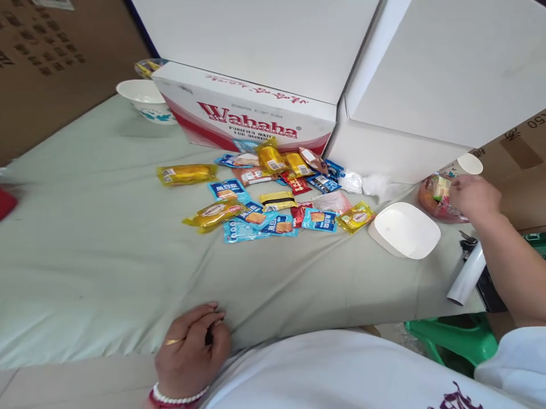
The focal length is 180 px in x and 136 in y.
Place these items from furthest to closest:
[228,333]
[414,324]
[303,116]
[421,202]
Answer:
[414,324]
[421,202]
[303,116]
[228,333]

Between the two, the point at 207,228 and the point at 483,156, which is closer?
the point at 207,228

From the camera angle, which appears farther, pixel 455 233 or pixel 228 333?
pixel 455 233

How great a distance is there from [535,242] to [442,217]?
212 millimetres

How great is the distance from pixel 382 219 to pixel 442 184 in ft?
0.820

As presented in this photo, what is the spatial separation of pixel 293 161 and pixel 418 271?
1.570ft

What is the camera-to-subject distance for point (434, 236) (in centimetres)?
36.4

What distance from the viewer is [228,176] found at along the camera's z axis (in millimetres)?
503

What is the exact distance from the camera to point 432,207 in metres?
0.425

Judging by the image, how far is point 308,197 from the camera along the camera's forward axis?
479 mm

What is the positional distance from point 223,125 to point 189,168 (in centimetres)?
14.6

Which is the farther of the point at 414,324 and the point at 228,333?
the point at 414,324

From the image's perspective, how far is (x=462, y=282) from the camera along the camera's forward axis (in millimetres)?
316

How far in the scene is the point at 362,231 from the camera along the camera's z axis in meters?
0.410

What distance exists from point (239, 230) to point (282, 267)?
13.7 cm

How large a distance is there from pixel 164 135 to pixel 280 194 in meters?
0.364

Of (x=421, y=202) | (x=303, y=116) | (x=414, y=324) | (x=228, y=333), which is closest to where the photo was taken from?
(x=228, y=333)

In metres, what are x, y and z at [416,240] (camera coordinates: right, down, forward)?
(0.362, 0.128, 0.379)

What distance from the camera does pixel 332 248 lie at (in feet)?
1.285

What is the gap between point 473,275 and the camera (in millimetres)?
313

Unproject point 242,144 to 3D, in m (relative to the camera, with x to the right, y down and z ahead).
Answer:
(-0.070, -0.198, 0.503)

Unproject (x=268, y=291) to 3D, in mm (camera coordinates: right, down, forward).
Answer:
(-6, 216, 357)

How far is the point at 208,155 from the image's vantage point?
0.540 m
